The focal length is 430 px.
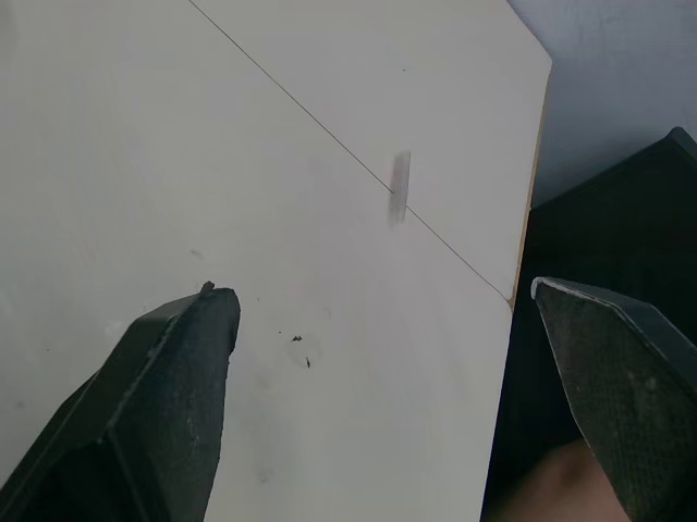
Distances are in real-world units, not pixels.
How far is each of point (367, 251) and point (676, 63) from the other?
50.2 cm

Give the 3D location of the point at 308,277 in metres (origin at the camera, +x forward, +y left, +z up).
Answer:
(0.215, 0.020, -0.008)

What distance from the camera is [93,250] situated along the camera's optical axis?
0.16 metres

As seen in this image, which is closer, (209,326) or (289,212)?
(209,326)

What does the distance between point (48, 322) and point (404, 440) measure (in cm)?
16.5

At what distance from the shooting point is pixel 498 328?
0.31m

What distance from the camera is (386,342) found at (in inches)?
9.17

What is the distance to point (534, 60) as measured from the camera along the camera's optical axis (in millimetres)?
566

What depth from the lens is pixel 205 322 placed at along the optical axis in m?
0.08

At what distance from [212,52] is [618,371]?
23.6 centimetres

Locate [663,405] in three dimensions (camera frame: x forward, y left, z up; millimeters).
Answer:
(61, -45, -20)

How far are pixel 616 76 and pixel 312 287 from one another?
20.83 inches

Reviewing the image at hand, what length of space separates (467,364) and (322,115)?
181 millimetres

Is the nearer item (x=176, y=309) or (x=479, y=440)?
(x=176, y=309)

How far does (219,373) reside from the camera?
0.09 metres

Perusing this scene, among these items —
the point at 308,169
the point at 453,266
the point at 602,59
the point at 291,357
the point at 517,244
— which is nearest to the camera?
the point at 291,357

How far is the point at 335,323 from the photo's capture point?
21.6cm

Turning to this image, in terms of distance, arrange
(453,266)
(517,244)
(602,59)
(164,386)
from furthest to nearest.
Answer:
(602,59) → (517,244) → (453,266) → (164,386)

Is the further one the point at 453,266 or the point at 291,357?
the point at 453,266

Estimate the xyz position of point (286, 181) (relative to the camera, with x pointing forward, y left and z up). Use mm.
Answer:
(229, 33, 44)

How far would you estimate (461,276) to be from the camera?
0.981 feet

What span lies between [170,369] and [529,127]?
512 millimetres

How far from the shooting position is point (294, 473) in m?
0.17
